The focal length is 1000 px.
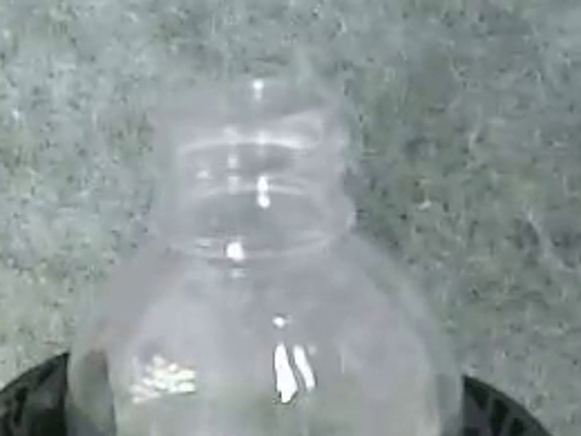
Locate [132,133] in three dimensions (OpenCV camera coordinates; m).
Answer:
(-0.036, -0.019, 0.231)

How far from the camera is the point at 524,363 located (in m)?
0.236

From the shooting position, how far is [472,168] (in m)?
0.239

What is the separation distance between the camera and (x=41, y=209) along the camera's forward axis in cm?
22.7

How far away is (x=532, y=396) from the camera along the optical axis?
236 mm

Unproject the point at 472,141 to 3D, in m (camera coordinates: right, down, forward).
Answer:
(0.043, -0.018, 0.240)

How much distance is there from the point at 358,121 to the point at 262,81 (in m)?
0.024

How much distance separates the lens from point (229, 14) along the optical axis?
236 millimetres

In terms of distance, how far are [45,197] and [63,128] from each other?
0.054ft

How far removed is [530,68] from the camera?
0.243 metres

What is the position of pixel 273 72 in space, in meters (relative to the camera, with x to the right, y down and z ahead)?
(-0.004, -0.034, 0.236)

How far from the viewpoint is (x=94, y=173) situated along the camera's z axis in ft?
0.751

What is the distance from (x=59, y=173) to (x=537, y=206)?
11.2 cm

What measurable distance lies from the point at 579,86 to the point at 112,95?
0.111 m

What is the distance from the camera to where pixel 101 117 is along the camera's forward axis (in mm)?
230

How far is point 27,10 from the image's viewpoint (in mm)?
231
